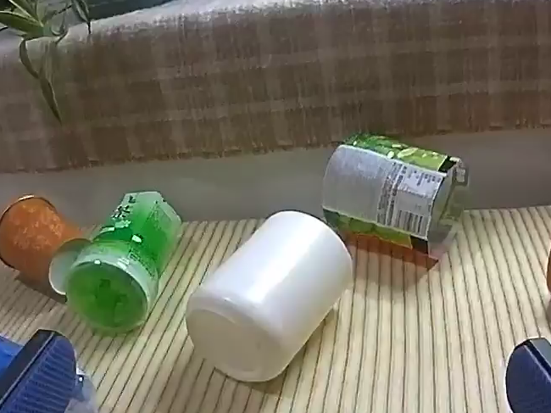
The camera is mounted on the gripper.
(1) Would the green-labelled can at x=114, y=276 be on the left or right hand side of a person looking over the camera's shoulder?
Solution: Left
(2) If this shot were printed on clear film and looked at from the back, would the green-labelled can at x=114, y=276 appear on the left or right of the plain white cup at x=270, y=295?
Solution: Right
